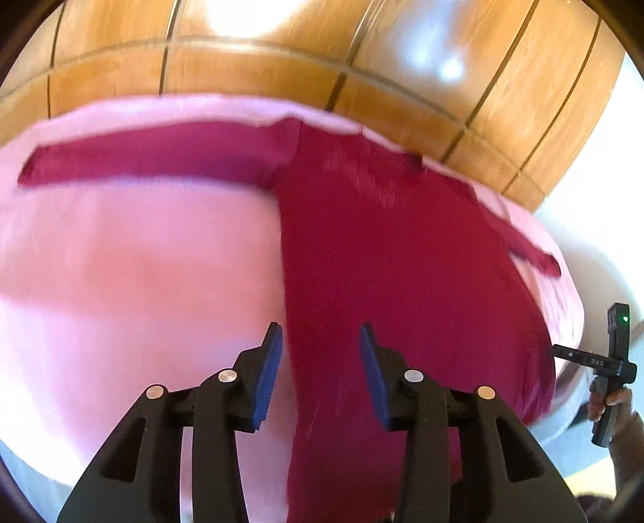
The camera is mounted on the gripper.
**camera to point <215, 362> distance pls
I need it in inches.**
5.3

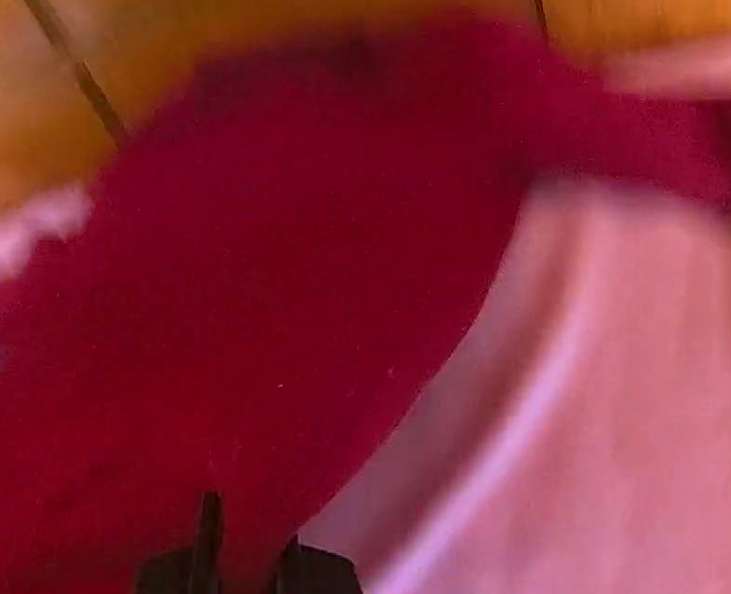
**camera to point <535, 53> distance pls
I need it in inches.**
13.4

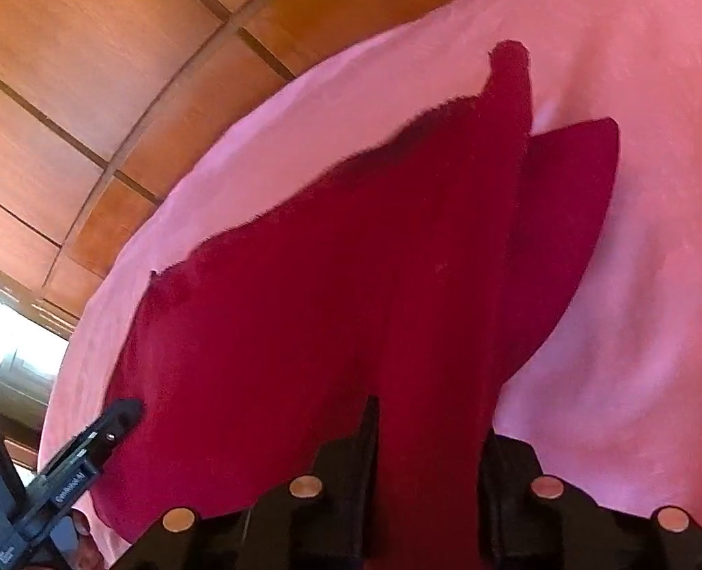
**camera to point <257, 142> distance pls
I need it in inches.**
19.7

